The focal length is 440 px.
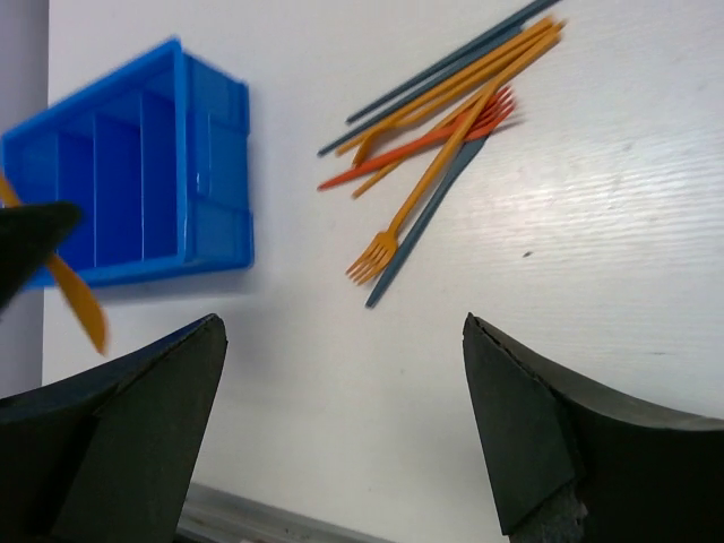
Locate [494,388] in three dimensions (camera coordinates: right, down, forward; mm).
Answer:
(35, 29, 115)

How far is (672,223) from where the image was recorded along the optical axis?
26.1 cm

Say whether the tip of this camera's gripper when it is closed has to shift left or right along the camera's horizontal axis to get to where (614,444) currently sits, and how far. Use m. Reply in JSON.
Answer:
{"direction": "right", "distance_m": 0.041}

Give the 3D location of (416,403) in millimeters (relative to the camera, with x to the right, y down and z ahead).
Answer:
(42, 96, 340)

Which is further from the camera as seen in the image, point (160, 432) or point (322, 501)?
point (322, 501)

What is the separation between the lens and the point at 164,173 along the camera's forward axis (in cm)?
45.1

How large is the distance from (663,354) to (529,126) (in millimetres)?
169

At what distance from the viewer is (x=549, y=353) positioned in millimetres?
293

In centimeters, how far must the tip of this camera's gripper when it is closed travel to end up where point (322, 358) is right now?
24.4

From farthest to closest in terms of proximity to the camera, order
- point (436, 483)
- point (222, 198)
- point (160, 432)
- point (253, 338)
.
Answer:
point (253, 338) → point (222, 198) → point (436, 483) → point (160, 432)

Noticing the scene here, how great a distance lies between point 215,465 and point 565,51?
18.66 inches

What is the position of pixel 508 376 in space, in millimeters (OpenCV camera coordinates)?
(34, 23, 104)

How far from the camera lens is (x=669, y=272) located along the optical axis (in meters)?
0.260

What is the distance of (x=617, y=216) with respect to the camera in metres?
0.276

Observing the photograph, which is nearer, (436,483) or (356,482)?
(436,483)

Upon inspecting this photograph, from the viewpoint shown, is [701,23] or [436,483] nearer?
[701,23]

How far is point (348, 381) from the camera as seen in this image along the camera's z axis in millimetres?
372

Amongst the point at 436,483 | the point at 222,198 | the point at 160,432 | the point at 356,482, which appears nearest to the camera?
the point at 160,432

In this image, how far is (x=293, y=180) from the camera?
1.347ft

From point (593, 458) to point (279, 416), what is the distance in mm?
373

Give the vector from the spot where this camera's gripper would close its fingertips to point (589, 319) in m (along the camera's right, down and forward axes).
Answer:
(0.152, 0.010, 0.132)

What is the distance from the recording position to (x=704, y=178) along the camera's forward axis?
25.4cm

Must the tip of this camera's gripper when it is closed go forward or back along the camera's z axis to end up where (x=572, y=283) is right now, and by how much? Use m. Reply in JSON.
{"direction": "forward", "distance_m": 0.138}

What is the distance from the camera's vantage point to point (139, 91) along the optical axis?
439mm

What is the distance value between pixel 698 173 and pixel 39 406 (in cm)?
32.0

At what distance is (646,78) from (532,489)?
28.3 cm

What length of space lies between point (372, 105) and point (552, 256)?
0.189 metres
